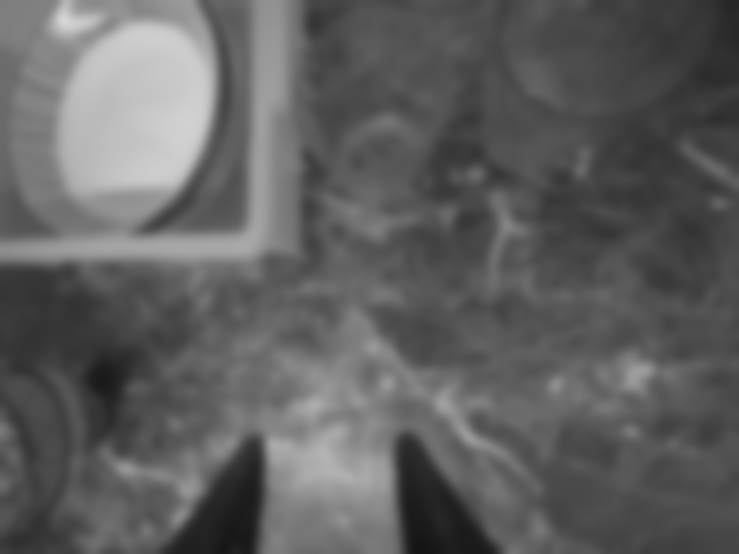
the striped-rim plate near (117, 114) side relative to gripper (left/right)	left
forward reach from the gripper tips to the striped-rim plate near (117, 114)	249 mm
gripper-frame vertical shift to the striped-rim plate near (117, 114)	82 mm up
